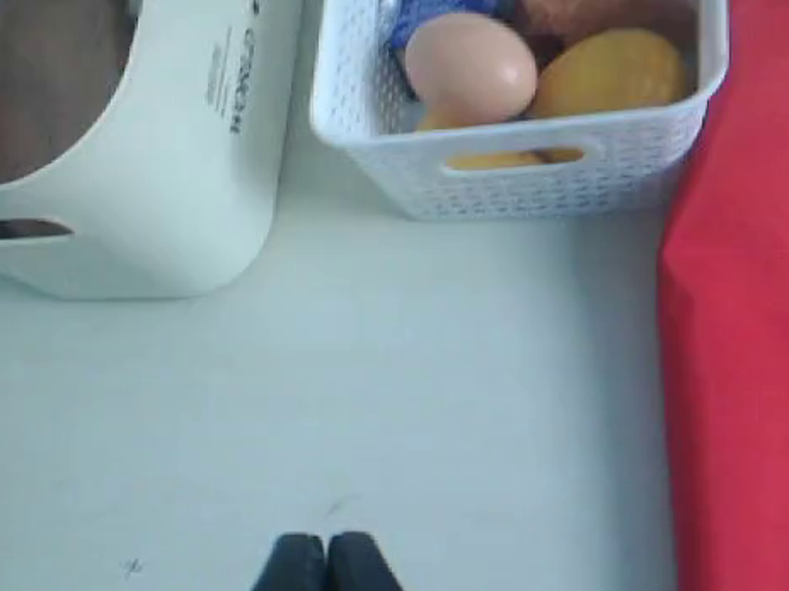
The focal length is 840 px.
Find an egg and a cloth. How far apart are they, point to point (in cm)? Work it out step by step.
Egg: pixel (469, 67), depth: about 33.1 cm
Cloth: pixel (764, 251), depth: about 31.3 cm
Difference across the image: about 12.9 cm
Depth difference = 33.1 - 31.3 = 1.8 cm
Total distance = sqrt(difference across the image^2 + depth difference^2) = sqrt(12.9^2 + 1.8^2) = 13.0 cm
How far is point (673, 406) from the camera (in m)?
0.315
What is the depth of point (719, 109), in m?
0.312
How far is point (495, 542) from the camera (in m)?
0.347
